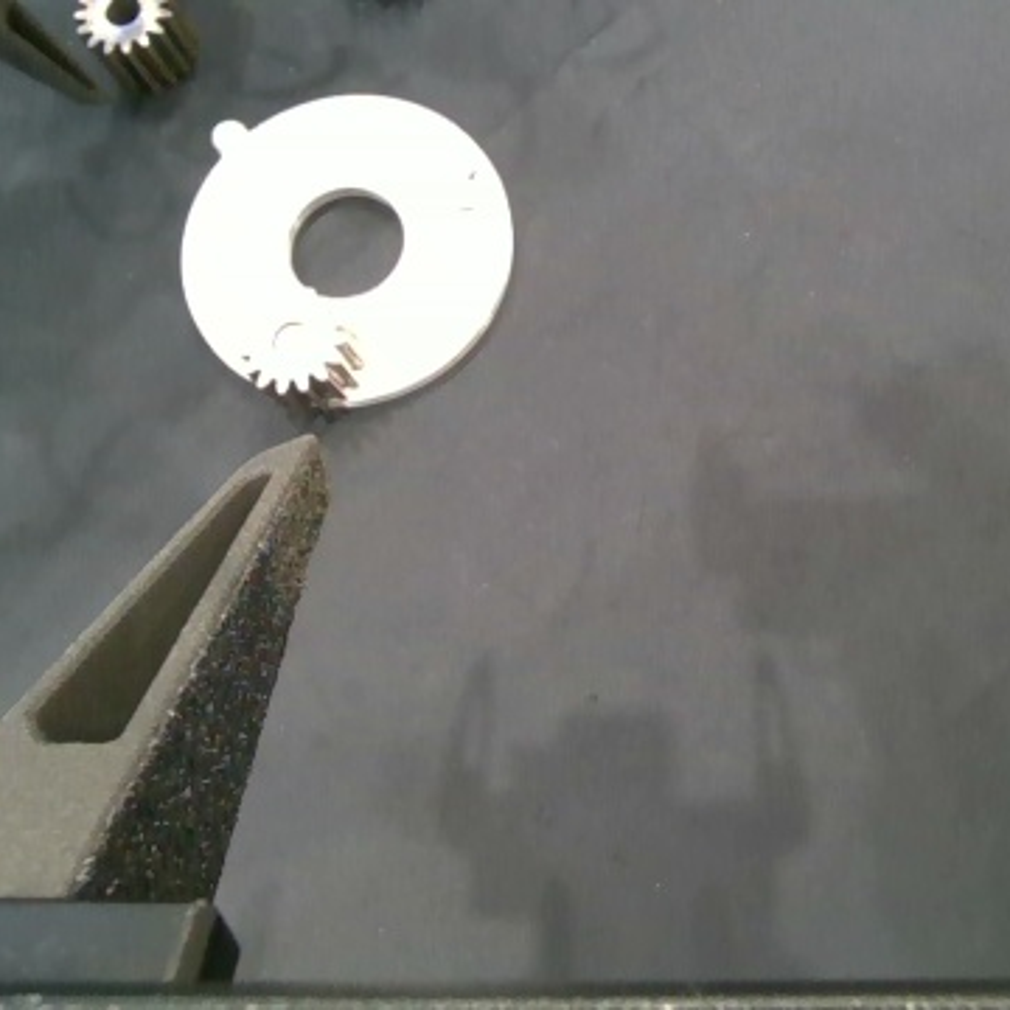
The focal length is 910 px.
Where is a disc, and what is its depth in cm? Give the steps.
Location: (349, 253)
Edge pixels: (195, 202), (502, 289)
Apparent span = √((502 − 195)² + (289 − 202)²) = 319 px
Physical span ≈ 13.7 cm
Distance = focal length × physical span ÷ apparent span = 910 × 13.7 ÷ 319 = 39.1 cm
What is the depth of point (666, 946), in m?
0.32
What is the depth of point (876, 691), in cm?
33.8
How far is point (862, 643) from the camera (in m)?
0.34
